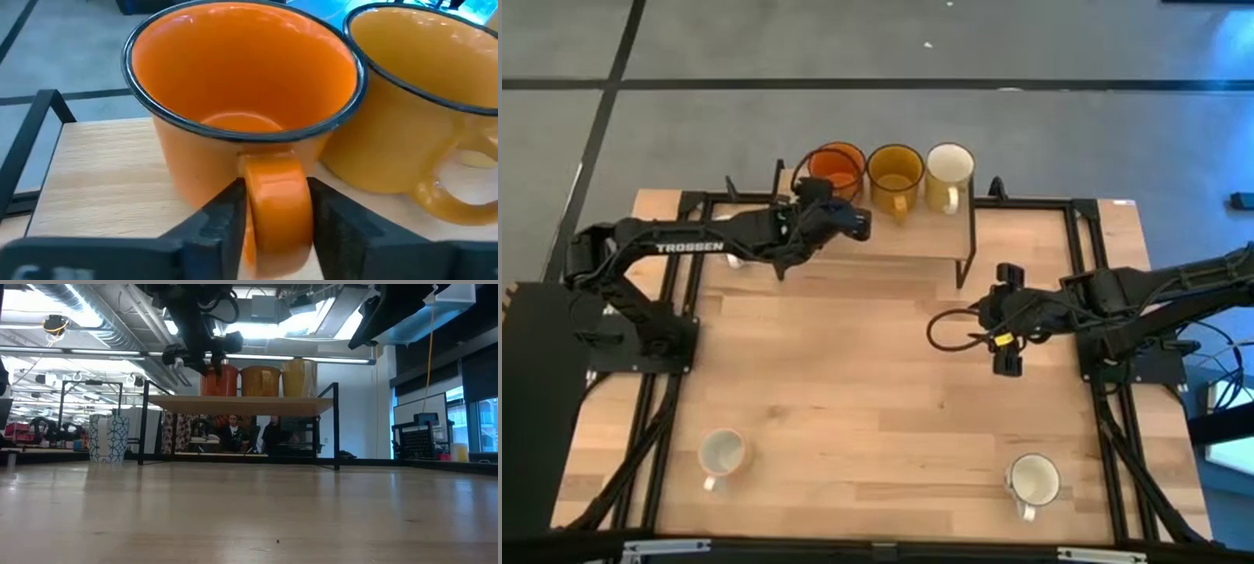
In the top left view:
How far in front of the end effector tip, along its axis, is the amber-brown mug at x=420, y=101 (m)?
0.032 m
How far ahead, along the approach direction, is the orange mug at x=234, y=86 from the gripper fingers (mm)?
87 mm
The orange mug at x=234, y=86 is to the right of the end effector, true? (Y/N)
N
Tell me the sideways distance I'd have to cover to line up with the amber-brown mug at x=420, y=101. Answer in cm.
right: 7.7 cm
